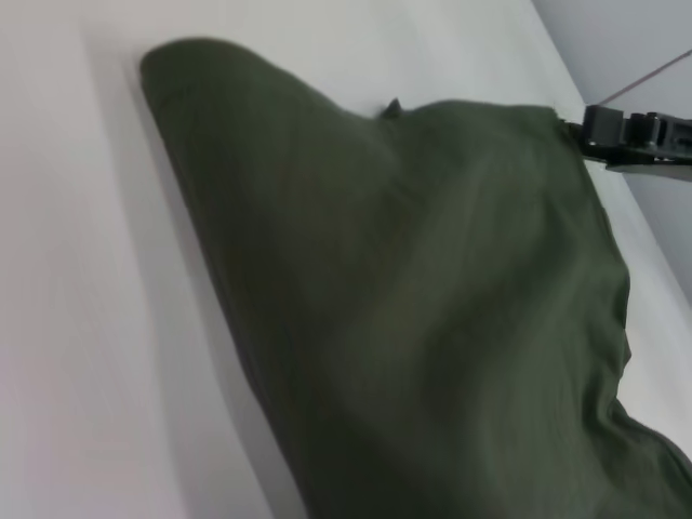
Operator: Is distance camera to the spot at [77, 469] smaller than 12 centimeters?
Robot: no
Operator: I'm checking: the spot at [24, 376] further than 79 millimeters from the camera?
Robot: yes
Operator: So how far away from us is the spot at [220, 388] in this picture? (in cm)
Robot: It's 19.6 centimeters away.
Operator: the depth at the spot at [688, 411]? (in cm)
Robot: It's 56.6 centimeters away.
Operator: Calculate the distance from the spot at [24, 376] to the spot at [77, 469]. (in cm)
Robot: About 2.5 centimeters, straight-line.
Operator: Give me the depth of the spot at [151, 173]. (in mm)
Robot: I'd say 212 millimeters.
